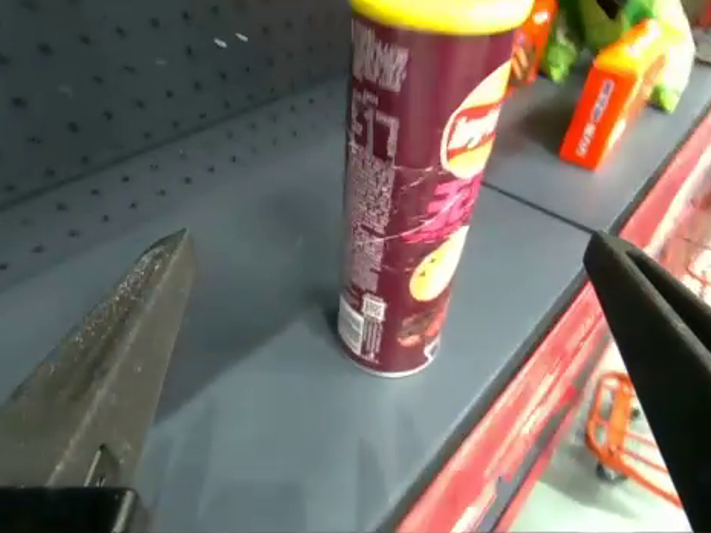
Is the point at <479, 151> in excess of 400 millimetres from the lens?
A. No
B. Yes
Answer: A. No
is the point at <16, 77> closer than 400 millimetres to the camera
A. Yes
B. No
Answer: A. Yes
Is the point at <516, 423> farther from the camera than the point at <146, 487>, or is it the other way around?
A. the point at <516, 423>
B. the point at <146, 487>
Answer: A. the point at <516, 423>
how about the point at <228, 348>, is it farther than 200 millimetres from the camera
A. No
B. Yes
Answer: B. Yes
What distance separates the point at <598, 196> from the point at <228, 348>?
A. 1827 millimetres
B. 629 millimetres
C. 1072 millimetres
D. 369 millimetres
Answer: D. 369 millimetres
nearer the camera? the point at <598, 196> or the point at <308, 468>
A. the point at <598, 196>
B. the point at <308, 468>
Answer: B. the point at <308, 468>
